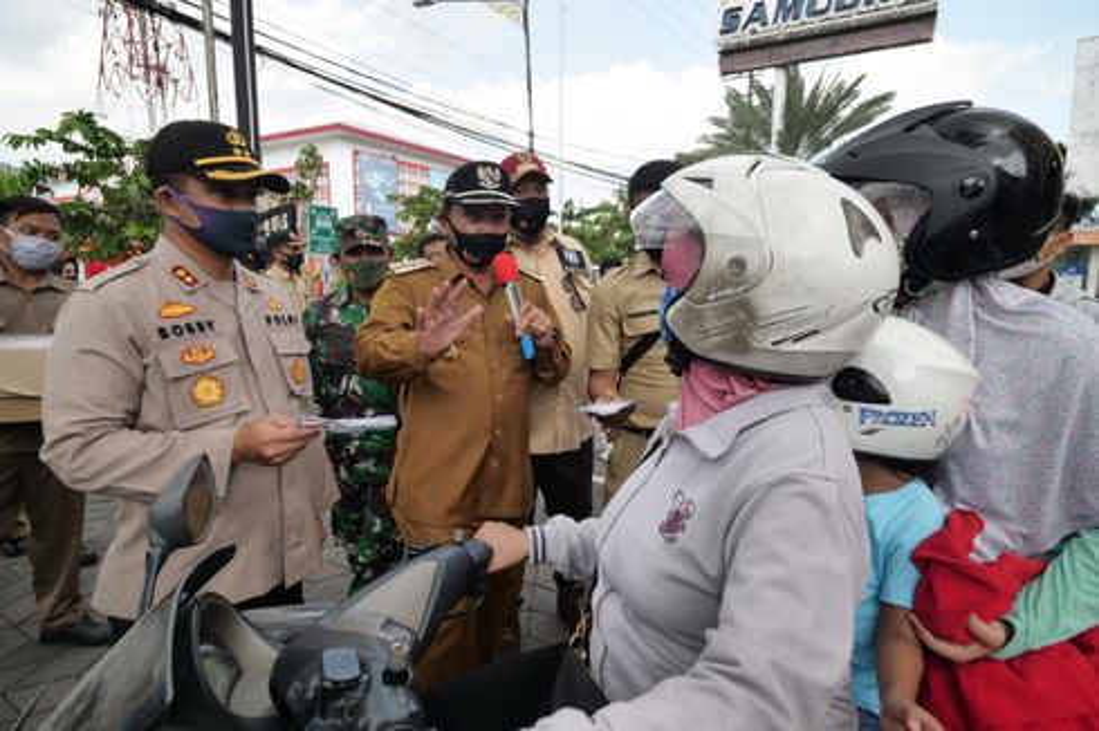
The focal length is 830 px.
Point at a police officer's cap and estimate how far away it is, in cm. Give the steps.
Position in the image: (209, 155)
Edges: (151, 142), (288, 180)
Size in the image = √((288 - 151)² + (180 - 142)²) = 142 px
Real size ≈ 24.8 cm
Depth = focal length · real size / size in the image = 830 · 24.8 / 142 = 145.0 cm
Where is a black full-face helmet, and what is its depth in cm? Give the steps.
Position in the image: (956, 187)
Edges: (826, 155), (1057, 209)
Size in the image = √((1057 - 826)² + (209 - 155)²) = 237 px
Real size ≈ 29.6 cm
Depth = focal length · real size / size in the image = 830 · 29.6 / 237 = 103.7 cm
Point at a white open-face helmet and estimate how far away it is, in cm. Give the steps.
Position in the image: (770, 263)
Edges: (644, 202), (880, 319)
Size in the image = √((880 - 644)² + (319 - 202)²) = 263 px
Real size ≈ 28.5 cm
Depth = focal length · real size / size in the image = 830 · 28.5 / 263 = 89.9 cm
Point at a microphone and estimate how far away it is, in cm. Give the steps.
Position in the image: (512, 294)
Edges: (501, 252), (530, 359)
Size in the image = √((530 - 501)² + (359 - 252)²) = 111 px
Real size ≈ 25.3 cm
Depth = focal length · real size / size in the image = 830 · 25.3 / 111 = 189.2 cm
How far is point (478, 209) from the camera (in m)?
1.834
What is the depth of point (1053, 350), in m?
0.948
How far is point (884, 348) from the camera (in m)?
1.052
